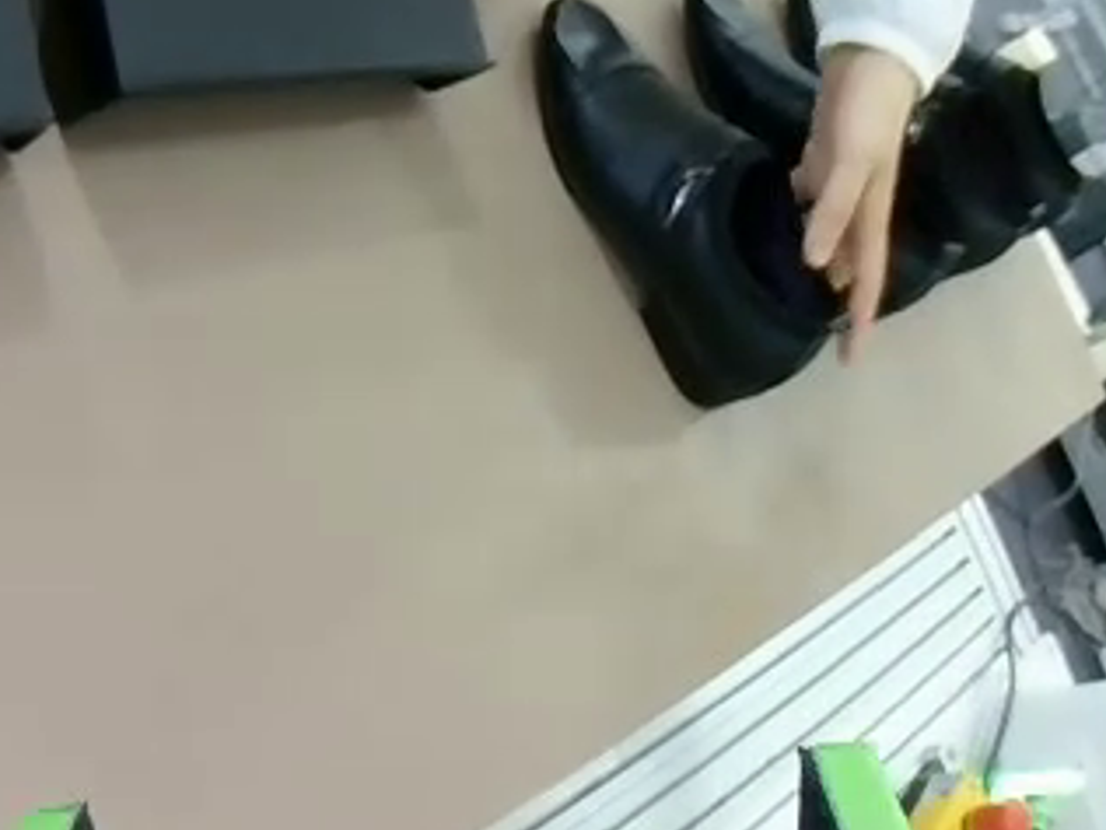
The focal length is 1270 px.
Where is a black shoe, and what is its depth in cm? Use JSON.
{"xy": [659, 176], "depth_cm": 70.3}
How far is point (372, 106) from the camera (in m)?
0.668
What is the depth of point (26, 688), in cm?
47.4
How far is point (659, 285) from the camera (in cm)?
71.4
